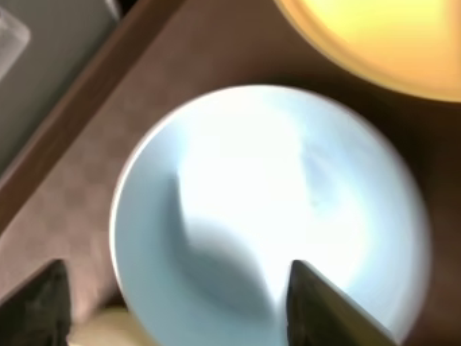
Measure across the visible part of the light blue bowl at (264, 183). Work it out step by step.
True size ≈ 12.2 cm
Edges: (118, 282), (411, 180)
Apparent size = sqrt((411 - 118)^2 + (282 - 180)^2) = 310 px
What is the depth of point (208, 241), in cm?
21.7
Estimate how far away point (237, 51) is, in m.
0.23
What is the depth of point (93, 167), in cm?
23.5
